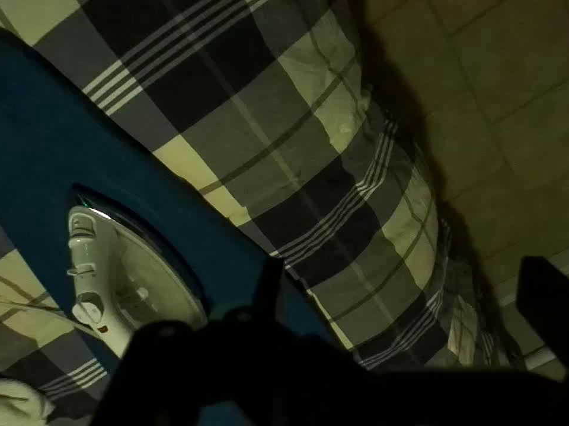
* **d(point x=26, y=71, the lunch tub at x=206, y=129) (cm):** Can't see any lunch tub.
